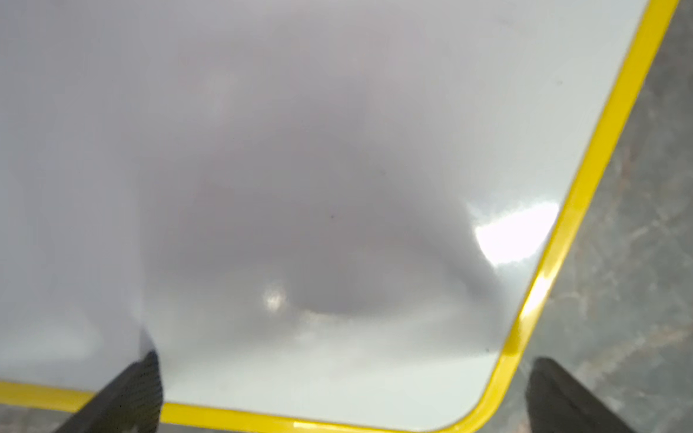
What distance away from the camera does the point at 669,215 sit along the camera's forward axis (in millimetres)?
104

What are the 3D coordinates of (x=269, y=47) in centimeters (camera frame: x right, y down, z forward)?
(-1.5, -3.1, 7.5)

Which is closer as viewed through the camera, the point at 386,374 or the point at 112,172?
the point at 112,172

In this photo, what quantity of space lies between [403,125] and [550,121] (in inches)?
1.32

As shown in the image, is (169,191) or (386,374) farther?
(386,374)

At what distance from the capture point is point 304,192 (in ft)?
0.29

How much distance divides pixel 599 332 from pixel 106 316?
12.9 cm

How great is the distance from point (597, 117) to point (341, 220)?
62 mm

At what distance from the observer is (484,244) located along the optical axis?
0.10m

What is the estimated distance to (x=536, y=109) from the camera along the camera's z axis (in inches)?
3.44

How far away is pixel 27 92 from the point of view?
0.07 meters

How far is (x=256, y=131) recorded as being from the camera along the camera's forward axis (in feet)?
0.27

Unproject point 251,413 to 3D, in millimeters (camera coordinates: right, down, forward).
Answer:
(-26, 49, 114)

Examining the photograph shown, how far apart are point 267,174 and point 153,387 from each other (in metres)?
0.06

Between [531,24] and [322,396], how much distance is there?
100 millimetres

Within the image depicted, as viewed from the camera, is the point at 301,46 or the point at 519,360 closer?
the point at 301,46

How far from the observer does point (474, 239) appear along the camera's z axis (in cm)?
10.0

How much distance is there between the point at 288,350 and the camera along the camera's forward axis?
0.351ft

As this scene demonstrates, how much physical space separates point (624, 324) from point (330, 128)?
0.10m

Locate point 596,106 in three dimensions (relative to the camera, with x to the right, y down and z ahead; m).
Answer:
(0.056, -0.024, 0.089)

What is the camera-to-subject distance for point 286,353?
0.351 ft
